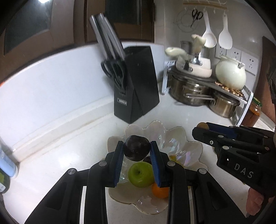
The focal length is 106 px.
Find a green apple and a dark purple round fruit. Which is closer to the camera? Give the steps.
Green apple: at (141, 174), depth ≈ 16.0 cm
Dark purple round fruit: at (137, 150), depth ≈ 10.6 cm
Comparison: 10.6 < 16.0
Answer: dark purple round fruit
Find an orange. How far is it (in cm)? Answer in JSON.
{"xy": [159, 191], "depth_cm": 13.8}
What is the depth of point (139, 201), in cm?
13.1
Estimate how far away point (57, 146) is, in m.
0.255
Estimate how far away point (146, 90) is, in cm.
32.1
